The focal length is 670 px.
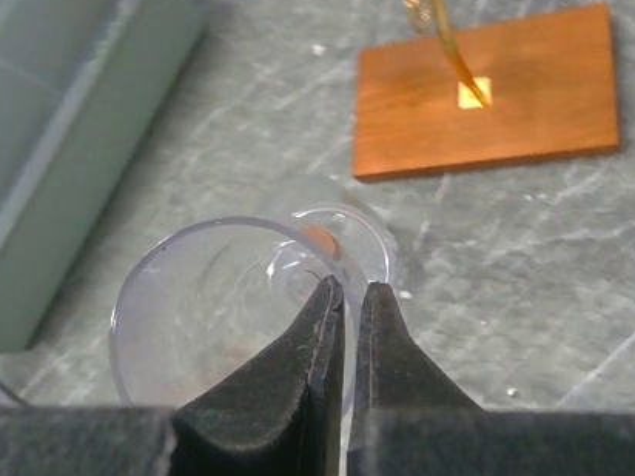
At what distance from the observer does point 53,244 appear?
674 millimetres

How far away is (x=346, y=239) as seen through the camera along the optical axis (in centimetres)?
56.4

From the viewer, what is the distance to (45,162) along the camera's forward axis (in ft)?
2.020

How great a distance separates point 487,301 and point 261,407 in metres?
0.436

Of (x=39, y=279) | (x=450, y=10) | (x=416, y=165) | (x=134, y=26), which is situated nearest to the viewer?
(x=416, y=165)

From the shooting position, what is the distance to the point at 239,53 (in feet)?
2.252

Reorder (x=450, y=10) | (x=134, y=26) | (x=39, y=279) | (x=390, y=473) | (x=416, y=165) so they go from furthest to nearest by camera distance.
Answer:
(x=39, y=279), (x=134, y=26), (x=450, y=10), (x=416, y=165), (x=390, y=473)

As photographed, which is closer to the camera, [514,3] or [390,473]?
[390,473]

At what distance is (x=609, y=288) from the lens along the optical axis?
45.3cm

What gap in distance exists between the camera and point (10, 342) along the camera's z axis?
0.686 m

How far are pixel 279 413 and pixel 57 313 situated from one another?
68.8 cm

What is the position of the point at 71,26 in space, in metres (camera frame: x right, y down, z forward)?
(-0.213, -0.185, 0.597)

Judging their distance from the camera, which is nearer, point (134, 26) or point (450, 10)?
point (450, 10)

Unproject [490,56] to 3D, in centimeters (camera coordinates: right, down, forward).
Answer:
(14.0, -14.7, 52.4)

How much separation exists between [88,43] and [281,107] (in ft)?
0.590

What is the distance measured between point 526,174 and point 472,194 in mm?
45

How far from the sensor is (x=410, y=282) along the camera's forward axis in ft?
1.736

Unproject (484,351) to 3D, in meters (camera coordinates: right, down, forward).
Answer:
(0.123, 0.084, 0.486)

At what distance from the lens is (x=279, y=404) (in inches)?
3.18

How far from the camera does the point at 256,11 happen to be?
0.691 metres

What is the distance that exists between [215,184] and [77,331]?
0.204m

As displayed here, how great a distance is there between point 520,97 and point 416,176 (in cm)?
10.4

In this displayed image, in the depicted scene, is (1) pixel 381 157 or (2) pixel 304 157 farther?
(2) pixel 304 157
